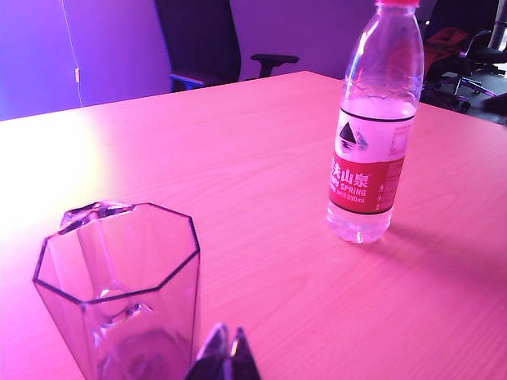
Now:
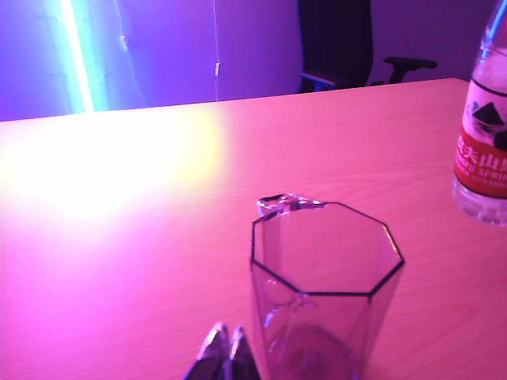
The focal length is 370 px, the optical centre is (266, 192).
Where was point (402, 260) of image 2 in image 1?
[198, 248]
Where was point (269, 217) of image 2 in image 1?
[68, 229]
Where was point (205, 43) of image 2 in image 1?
[58, 46]
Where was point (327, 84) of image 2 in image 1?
[196, 83]
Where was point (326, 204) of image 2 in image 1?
[135, 206]
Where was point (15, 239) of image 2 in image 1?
out of view
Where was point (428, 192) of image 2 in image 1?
[275, 178]
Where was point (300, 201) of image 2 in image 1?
[111, 206]
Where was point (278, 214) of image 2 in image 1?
[84, 224]
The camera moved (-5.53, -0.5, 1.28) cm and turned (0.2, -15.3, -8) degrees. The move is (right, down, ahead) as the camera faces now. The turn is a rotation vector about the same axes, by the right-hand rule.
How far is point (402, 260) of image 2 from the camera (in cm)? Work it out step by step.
In image 1: (198, 248)
Lens distortion: small
Without the rotation = (198, 248) rotated by (-0.2, 15.3, 8) degrees = (290, 245)
Shift in x = 290 - 402 = -112 px
Pixels from centre = 290 - 266 = 24 px
Depth = (focal length * move right - pixels from centre * move ahead) / shift = (370 * (-5.53) - 24 * 1.28) / (-112) = (-2046.1 - 30.72) / (-112) = -2076.82 / (-112) = 18.5 cm
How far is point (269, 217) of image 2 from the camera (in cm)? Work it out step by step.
In image 1: (68, 229)
Lens distortion: small
Without the rotation = (68, 229) rotated by (-0.2, 15.3, 8) degrees = (178, 208)
Shift in x = 178 - 269 = -91 px
Pixels from centre = 178 - 266 = -88 px
Depth = (focal length * move right - pixels from centre * move ahead) / shift = (370 * (-5.53) - (-88) * 1.28) / (-91) = (-2046.1 - (-112.64)) / (-91) = -1933.46 / (-91) = 21.2 cm
